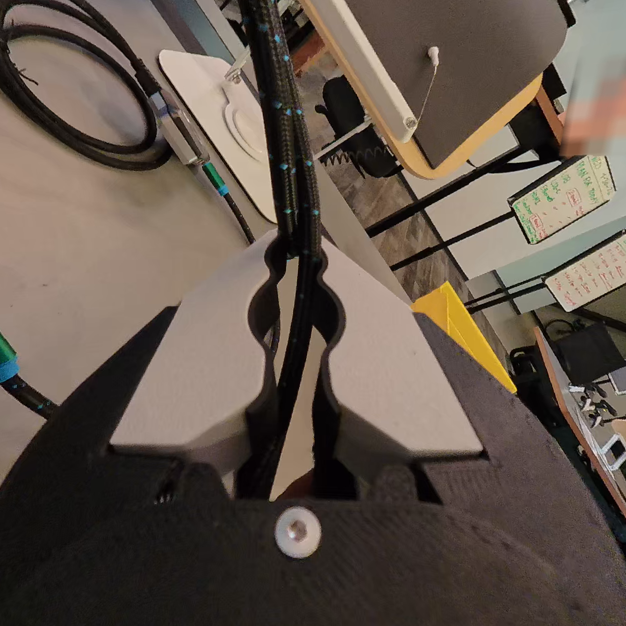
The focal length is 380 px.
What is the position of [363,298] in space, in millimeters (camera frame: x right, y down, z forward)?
(13, -5, 99)

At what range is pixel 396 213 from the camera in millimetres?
2081

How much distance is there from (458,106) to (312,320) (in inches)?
15.53

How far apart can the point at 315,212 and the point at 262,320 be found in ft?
0.118

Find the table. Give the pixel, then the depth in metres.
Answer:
[51,262], 0.218 metres

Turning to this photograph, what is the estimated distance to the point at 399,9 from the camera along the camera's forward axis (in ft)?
1.146

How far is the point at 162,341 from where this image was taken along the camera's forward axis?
8.4 cm

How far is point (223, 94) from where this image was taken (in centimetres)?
44.4

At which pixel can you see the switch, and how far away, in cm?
(180, 131), 26.9 cm

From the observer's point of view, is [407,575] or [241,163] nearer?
[407,575]

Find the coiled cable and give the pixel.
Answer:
(66, 82)

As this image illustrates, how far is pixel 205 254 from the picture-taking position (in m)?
0.323

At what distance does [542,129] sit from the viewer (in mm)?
1412

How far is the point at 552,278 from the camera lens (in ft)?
4.981

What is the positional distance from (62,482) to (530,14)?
0.616 meters

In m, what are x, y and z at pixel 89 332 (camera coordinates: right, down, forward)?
(-0.134, 0.010, 0.222)

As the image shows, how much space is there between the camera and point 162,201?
305mm

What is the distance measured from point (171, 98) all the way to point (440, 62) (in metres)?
0.281

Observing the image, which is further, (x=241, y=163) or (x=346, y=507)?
(x=241, y=163)
